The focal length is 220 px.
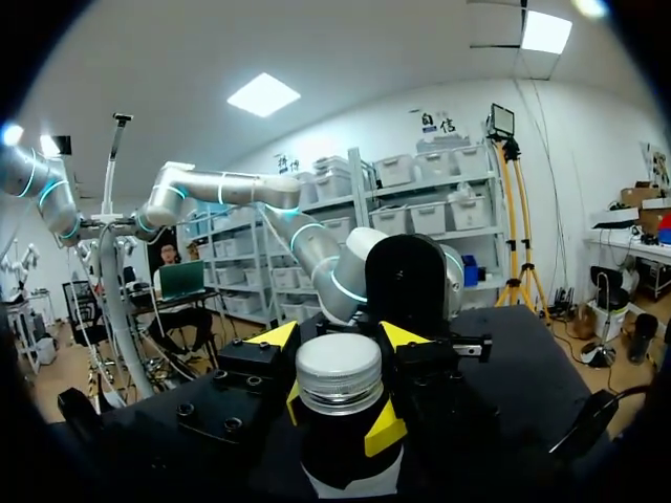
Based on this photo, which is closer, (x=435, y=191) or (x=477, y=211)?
(x=477, y=211)

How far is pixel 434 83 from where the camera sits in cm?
178.9

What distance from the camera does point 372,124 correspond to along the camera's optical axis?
7.356ft

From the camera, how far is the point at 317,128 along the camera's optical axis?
100.90 inches

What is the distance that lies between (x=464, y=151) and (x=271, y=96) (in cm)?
199.1

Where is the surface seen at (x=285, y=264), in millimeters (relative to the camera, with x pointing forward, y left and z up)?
(2571, 653, -199)

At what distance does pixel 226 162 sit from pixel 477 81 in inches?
159.24

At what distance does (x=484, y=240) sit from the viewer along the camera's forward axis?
176.7cm

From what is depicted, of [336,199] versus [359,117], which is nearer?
[336,199]

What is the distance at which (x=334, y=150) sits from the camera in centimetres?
250.6

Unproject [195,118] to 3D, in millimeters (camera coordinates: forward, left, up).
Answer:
(1956, 1803, 1602)

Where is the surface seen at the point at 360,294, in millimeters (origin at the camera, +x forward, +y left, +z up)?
(340, -30, -74)

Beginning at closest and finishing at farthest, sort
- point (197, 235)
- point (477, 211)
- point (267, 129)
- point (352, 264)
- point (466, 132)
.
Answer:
point (352, 264)
point (477, 211)
point (466, 132)
point (267, 129)
point (197, 235)

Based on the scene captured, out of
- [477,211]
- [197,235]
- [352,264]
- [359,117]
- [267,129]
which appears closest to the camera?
[352,264]

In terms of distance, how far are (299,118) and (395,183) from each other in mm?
1728

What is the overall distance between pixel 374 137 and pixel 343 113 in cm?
56.0

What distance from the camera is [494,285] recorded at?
1.38 metres

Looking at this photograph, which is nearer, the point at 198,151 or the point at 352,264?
the point at 352,264

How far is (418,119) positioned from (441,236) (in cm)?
137.2

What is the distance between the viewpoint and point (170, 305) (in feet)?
3.42

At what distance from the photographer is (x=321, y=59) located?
146.3 centimetres

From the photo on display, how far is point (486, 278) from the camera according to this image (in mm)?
1490

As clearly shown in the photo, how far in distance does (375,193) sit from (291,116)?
164.9cm
